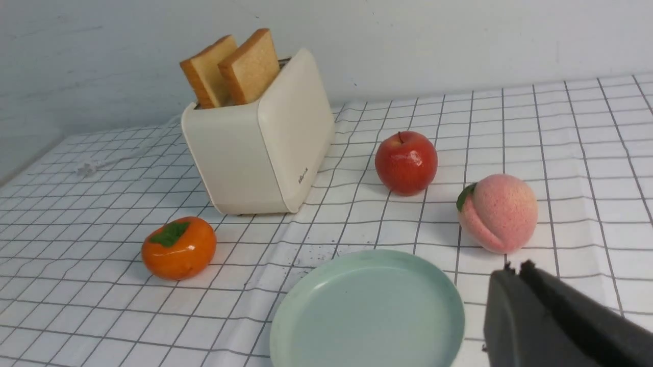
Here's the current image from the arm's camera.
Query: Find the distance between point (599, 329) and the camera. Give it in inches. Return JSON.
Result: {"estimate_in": 3.3}
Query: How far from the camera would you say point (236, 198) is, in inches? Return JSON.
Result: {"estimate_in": 24.0}
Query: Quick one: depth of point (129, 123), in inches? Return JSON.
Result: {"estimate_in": 42.5}
